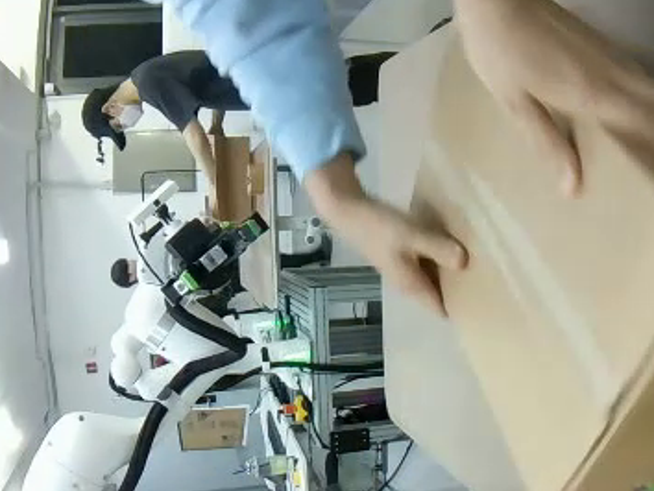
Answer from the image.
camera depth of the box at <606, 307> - 35.0 centimeters.
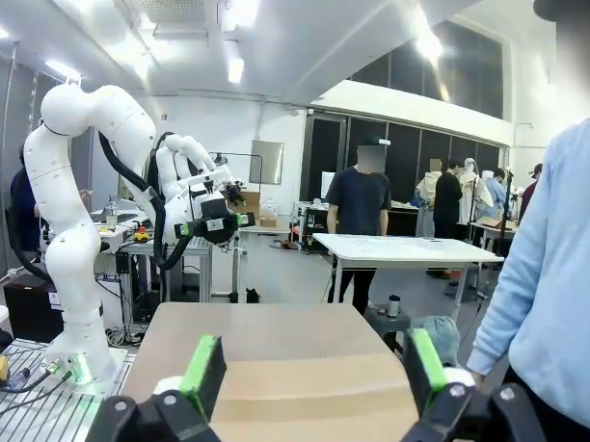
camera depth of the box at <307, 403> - 43.3 centimeters.
